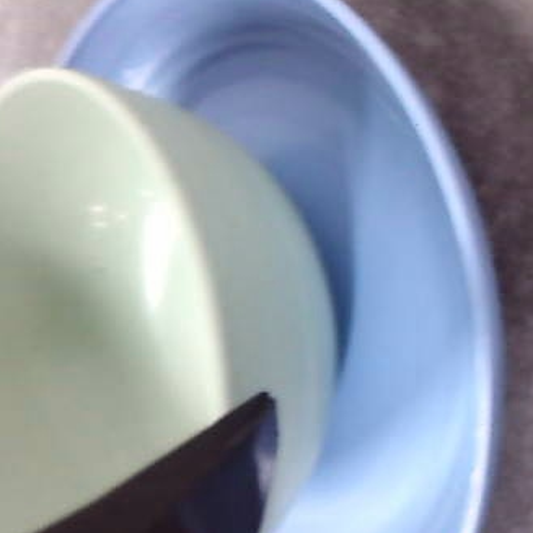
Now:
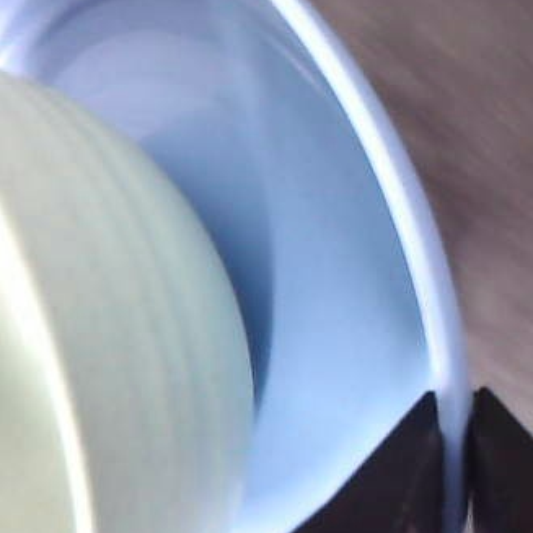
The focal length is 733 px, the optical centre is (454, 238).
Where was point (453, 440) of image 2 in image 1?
moved
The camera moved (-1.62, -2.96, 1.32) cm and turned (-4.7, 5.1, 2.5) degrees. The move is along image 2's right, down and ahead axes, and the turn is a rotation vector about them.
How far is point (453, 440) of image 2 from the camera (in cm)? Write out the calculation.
In image 1: it moved, so can't triangulate
Depth ≈ 10.6 cm
